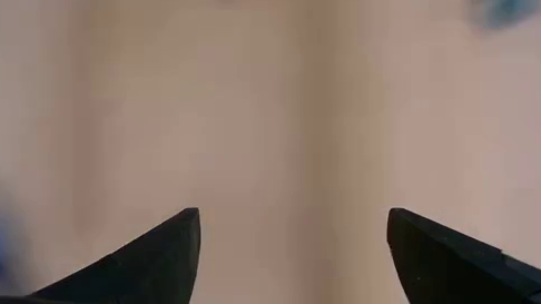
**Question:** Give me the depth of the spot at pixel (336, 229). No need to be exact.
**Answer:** 21 centimetres

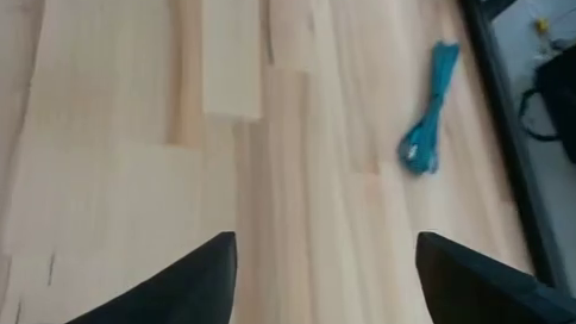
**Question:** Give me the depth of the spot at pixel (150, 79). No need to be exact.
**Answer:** 24 centimetres

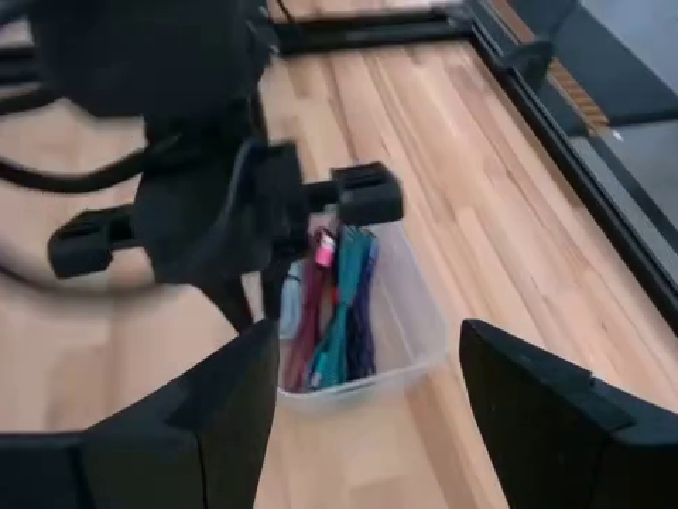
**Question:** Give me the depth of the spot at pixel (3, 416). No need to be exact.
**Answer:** 37 centimetres

